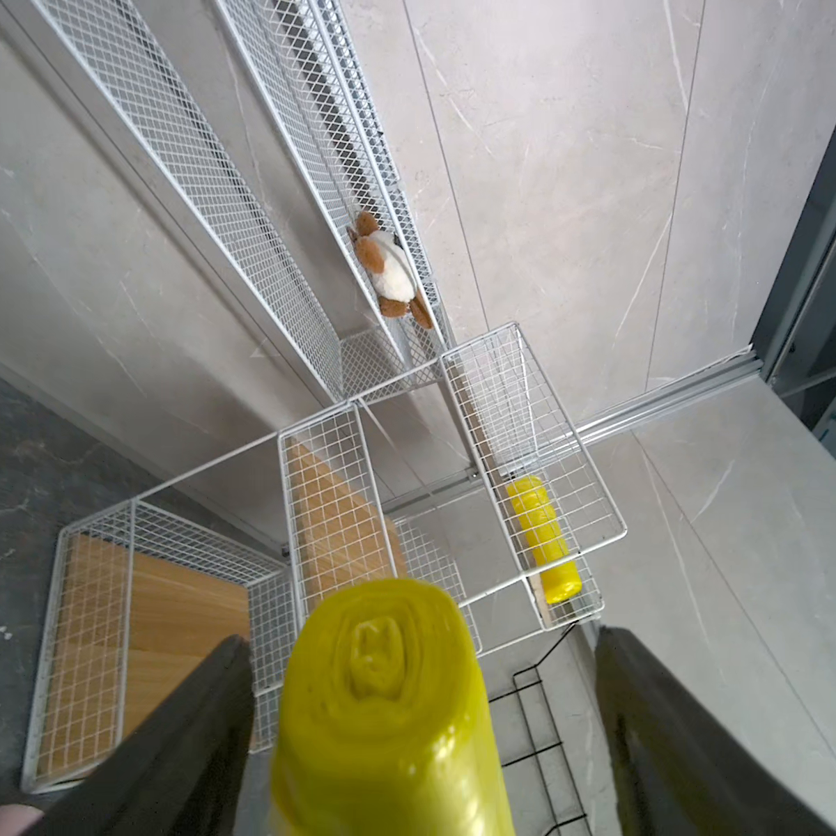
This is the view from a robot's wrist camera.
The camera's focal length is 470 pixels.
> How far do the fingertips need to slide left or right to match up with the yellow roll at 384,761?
left by 7 mm
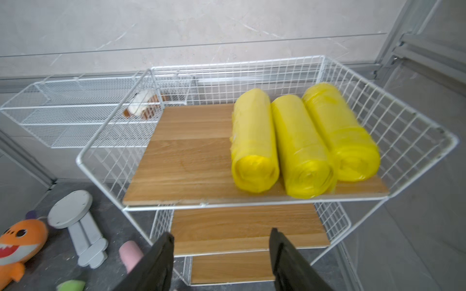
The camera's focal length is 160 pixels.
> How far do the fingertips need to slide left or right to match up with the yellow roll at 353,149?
right by 122 mm
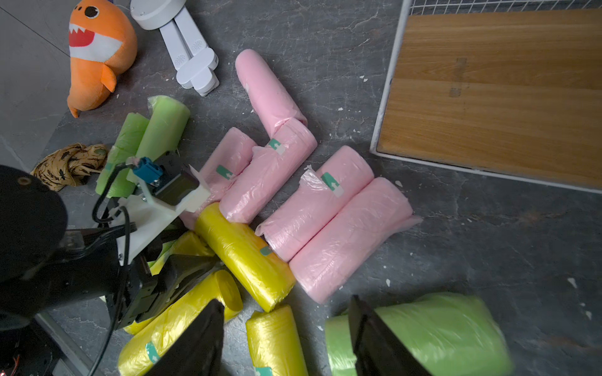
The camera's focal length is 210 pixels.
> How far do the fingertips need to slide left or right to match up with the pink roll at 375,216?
right by 81 mm
